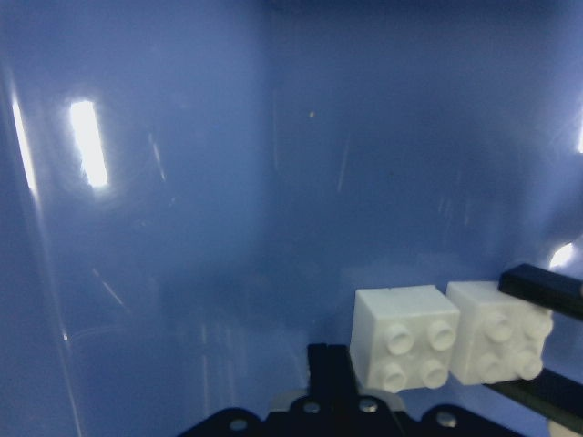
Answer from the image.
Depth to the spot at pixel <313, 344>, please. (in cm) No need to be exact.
approximately 16 centimetres
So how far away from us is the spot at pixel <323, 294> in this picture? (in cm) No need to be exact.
approximately 16 centimetres
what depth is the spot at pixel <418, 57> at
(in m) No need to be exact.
approximately 0.14 metres
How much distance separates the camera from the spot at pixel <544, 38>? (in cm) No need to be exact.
approximately 14 centimetres
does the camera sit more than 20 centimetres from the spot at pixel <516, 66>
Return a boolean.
false
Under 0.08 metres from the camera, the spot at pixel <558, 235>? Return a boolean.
false
